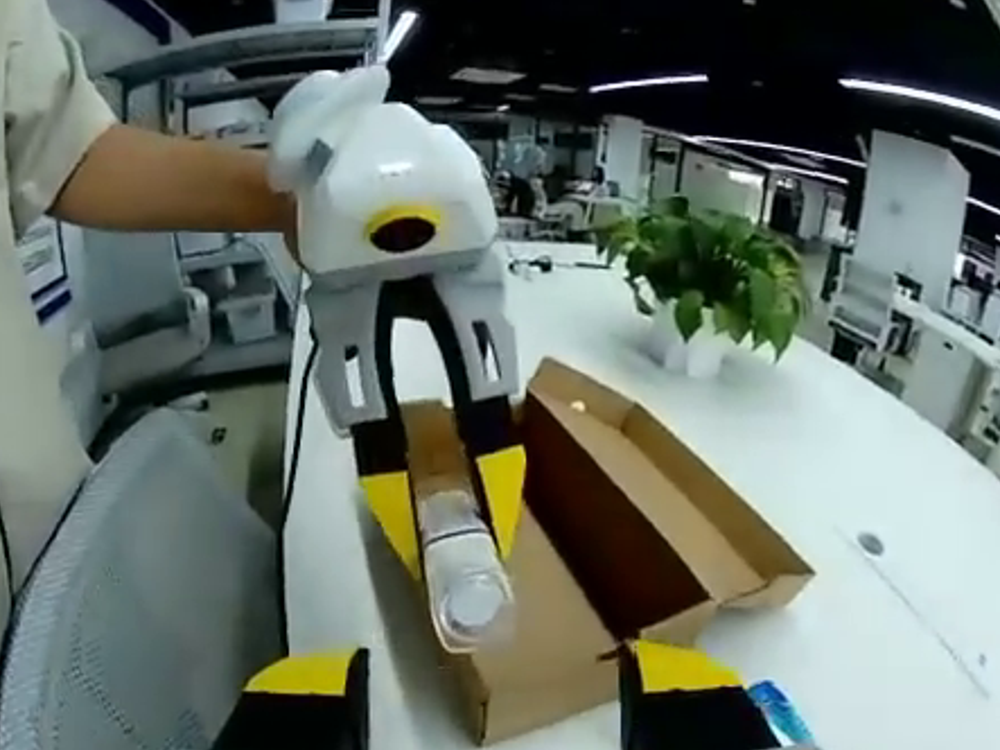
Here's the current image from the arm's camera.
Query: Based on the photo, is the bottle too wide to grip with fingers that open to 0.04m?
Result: no
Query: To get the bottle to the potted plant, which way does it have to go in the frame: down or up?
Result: up
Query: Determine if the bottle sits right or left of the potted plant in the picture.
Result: left
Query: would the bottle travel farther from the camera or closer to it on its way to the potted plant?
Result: farther
